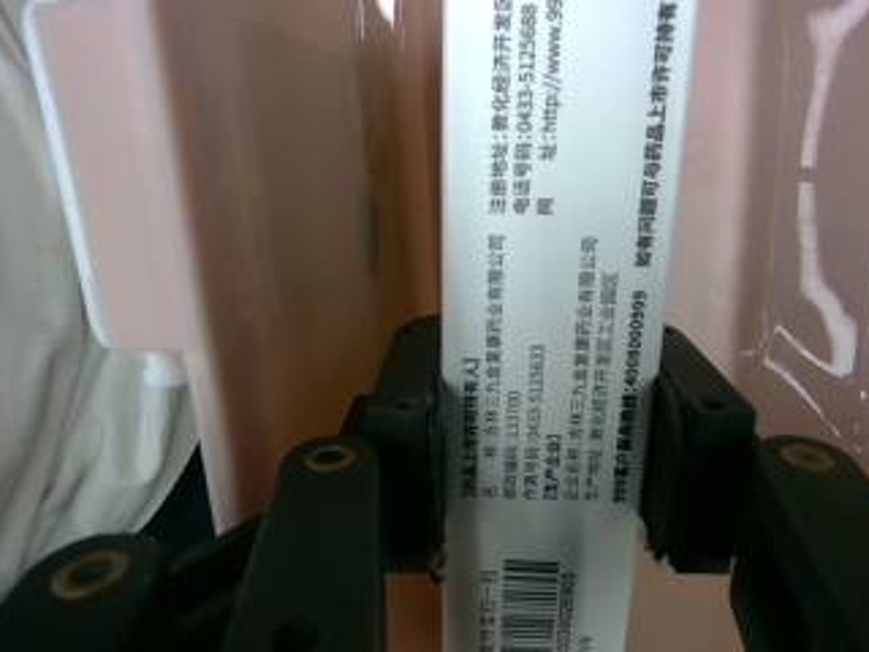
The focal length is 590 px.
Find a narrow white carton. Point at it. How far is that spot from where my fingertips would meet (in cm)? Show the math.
Where the fingertips would meet: pixel (526, 370), depth: about 11.2 cm
Narrow white carton: pixel (566, 71), depth: about 7.0 cm
Forward = object depth - fingertip depth = 7.0 - 11.2 = -4.2 cm
Right of the fingertips: about 0.1 cm
Down from the fingertips: about -3.9 cm
Straight-line distance = sqrt(forward^2 + right^2 + down^2) = sqrt((-4.2)^2 + 0.1^2 + (-3.9)^2) = 5.7 cm
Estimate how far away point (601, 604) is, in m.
0.095
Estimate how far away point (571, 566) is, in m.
0.093
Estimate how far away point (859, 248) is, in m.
0.175
